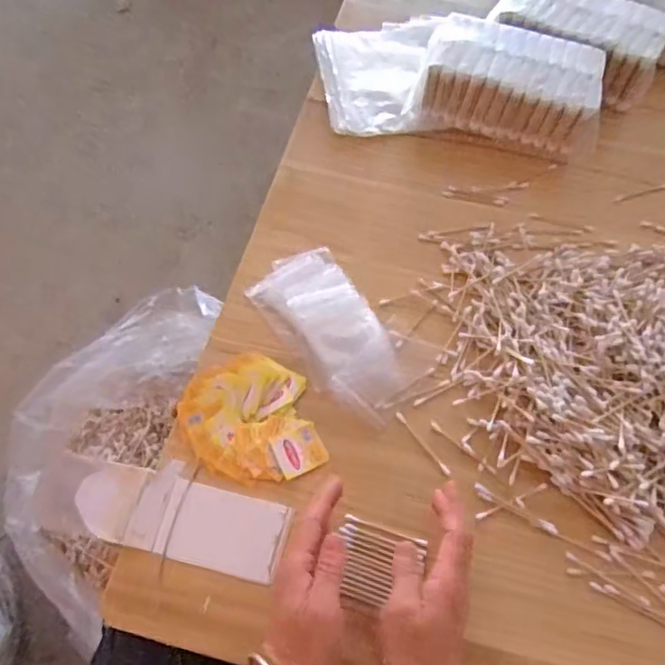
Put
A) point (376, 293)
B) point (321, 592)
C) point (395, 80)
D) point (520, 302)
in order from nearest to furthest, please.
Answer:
point (321, 592) < point (520, 302) < point (376, 293) < point (395, 80)

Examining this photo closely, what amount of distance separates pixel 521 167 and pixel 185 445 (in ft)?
1.60

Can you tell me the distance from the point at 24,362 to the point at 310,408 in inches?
37.98

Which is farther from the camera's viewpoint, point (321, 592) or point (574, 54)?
point (574, 54)

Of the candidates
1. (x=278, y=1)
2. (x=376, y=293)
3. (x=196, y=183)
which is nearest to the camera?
(x=376, y=293)

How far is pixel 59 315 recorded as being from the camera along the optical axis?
126.1 cm

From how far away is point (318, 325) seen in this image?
532 mm

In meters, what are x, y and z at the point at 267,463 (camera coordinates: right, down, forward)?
(-0.055, 0.112, 0.482)

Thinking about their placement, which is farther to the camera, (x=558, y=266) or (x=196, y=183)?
(x=196, y=183)

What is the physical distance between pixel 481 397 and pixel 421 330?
0.09 metres

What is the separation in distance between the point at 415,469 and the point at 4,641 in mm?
627

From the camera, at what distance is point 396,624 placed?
371 millimetres

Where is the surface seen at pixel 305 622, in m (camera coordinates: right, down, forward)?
(-0.017, 0.188, 0.364)

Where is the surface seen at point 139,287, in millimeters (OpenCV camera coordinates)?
(-451, -105, 1320)

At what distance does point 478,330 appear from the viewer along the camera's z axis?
542mm

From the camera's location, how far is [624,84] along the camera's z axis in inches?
26.04

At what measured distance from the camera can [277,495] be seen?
0.47 meters

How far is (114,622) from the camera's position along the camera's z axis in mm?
427

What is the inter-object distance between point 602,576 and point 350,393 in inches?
9.79

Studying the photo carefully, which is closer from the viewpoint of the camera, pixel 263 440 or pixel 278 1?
pixel 263 440

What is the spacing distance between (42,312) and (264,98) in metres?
0.75

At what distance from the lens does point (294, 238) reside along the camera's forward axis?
23.56 inches

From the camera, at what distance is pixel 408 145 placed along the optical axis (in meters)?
0.67
